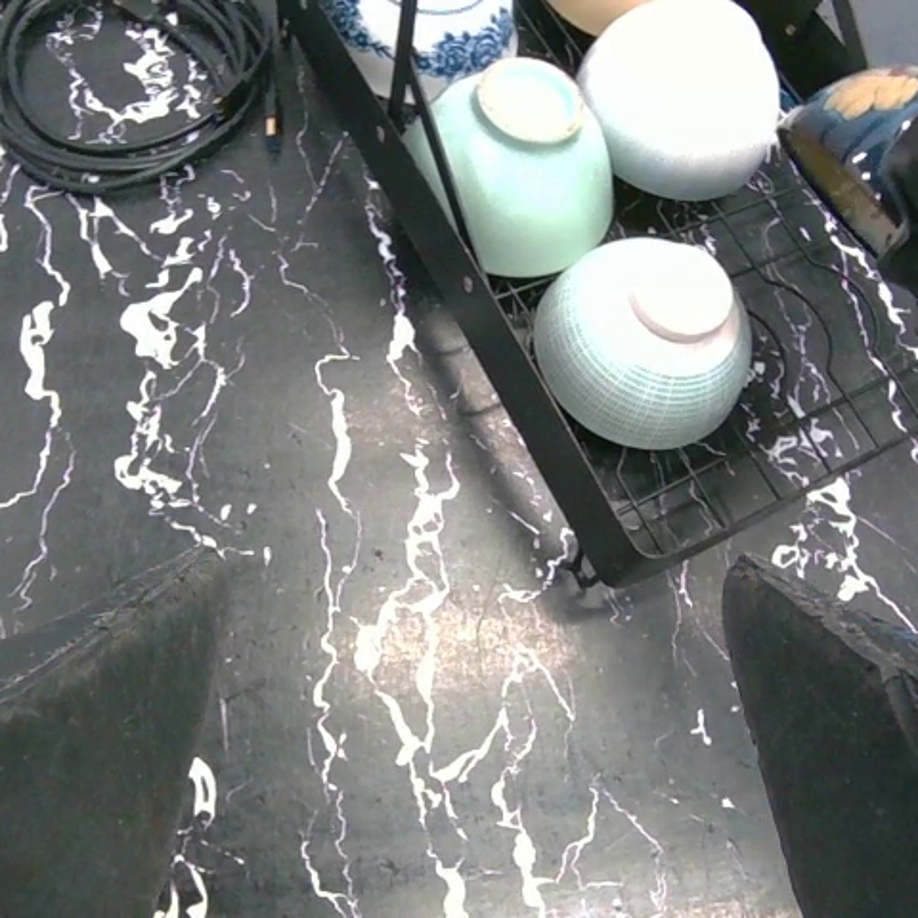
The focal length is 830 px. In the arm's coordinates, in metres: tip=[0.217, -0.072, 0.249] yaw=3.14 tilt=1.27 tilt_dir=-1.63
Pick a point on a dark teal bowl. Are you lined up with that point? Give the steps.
Dark teal bowl: pixel (844, 125)
Where the gripper would land if lowered straight down: (380, 707)
Offset right in the image ~ 0.165 m
Offset up in the image ~ 0.214 m
Image right, in the arm's axes = (cos(yaw), sin(yaw)) = (cos(3.14), sin(3.14)) = (-1.000, 0.002)
Image up, in the arm's axes = (-sin(yaw), cos(yaw)) = (-0.002, -1.000)
Move = offset right * image right + offset up * image up = 0.165 * (-1.000, 0.002) + 0.214 * (-0.002, -1.000) = (-0.165, -0.214) m
New position = tip + move = (0.217, -0.072) + (-0.165, -0.214) = (0.052, -0.286) m
Length of the move = sqrt((-0.165)**2 + (-0.214)**2) = 0.270 m
Lined up (within 0.02 m)? 0.270 >= 0.02, so no
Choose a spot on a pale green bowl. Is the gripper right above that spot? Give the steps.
Pale green bowl: pixel (523, 138)
Where the gripper would land if lowered straight down: (380, 707)
Offset right in the image ~ 0.047 m
Offset up in the image ~ 0.245 m
Image right, in the arm's axes = (cos(yaw), sin(yaw)) = (cos(3.14), sin(3.14)) = (-1.000, 0.002)
Image up, in the arm's axes = (-sin(yaw), cos(yaw)) = (-0.002, -1.000)
Move = offset right * image right + offset up * image up = 0.047 * (-1.000, 0.002) + 0.245 * (-0.002, -1.000) = (-0.047, -0.245) m
New position = tip + move = (0.217, -0.072) + (-0.047, -0.245) = (0.170, -0.317) m
Length of the move = sqrt((-0.047)**2 + (-0.245)**2) = 0.249 m
Lined up (within 0.02 m)? 0.249 >= 0.02, so no
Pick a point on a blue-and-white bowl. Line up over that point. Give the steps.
Blue-and-white bowl: pixel (465, 37)
Where the gripper would land if lowered straight down: (380, 707)
Offset right in the image ~ 0.023 m
Offset up in the image ~ 0.339 m
Image right, in the arm's axes = (cos(yaw), sin(yaw)) = (cos(3.14), sin(3.14)) = (-1.000, 0.002)
Image up, in the arm's axes = (-sin(yaw), cos(yaw)) = (-0.002, -1.000)
Move = offset right * image right + offset up * image up = 0.023 * (-1.000, 0.002) + 0.339 * (-0.002, -1.000) = (-0.024, -0.339) m
New position = tip + move = (0.217, -0.072) + (-0.024, -0.339) = (0.193, -0.411) m
Length of the move = sqrt((-0.024)**2 + (-0.339)**2) = 0.340 m
Lined up already (within 0.02 m)? 0.340 >= 0.02, so no
